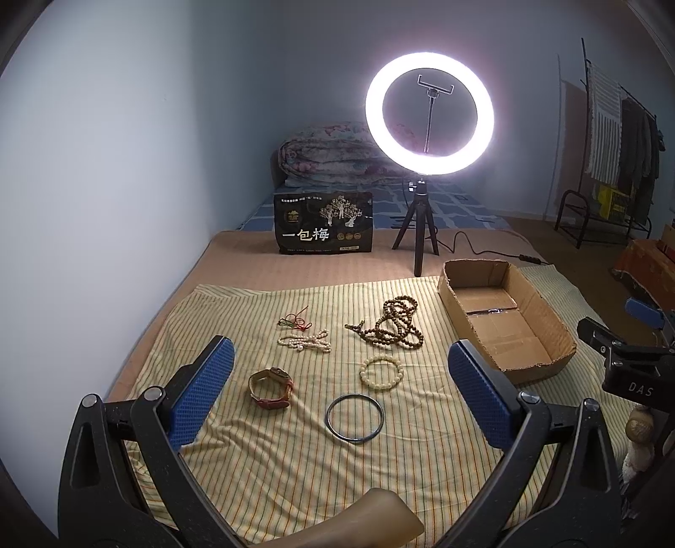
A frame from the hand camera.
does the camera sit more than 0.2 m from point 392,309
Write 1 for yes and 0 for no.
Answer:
1
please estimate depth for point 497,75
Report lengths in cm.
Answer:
122.3 cm.
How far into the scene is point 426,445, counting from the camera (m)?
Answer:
0.235 m.
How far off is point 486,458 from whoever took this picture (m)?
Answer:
0.202 m.
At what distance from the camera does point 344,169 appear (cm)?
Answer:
122.6 cm.
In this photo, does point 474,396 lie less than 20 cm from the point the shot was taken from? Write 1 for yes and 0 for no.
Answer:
1
